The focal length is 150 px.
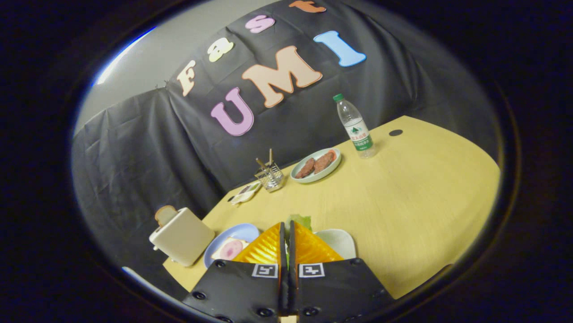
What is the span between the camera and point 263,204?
1.762ft

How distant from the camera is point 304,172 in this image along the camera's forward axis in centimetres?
56.3

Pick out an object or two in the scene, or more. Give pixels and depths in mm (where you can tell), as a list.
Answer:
- water bottle [356,128]
- leafy greens [301,220]
- blue plate [244,231]: 382 mm
- small dish [245,193]: 723 mm
- cream toaster [183,242]: 318 mm
- wire utensil holder [270,176]

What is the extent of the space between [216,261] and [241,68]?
106.6 cm

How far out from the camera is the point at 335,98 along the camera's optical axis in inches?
14.76

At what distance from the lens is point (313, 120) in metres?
0.791

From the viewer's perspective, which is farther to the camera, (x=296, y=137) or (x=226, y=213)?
(x=296, y=137)

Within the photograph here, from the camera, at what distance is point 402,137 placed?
1.309 ft

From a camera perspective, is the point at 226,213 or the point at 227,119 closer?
the point at 226,213

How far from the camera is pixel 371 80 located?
21.13 inches

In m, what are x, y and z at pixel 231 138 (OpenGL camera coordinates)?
(-0.433, 0.241, -0.992)

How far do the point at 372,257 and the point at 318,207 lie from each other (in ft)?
0.688

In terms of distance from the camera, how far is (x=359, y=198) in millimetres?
296

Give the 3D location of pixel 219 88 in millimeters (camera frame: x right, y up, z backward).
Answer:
(-506, 646, -812)

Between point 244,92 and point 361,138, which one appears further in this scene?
point 244,92

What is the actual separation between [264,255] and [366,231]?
0.200m

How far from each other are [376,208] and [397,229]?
0.075 meters

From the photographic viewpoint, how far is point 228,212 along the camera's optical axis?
638 millimetres
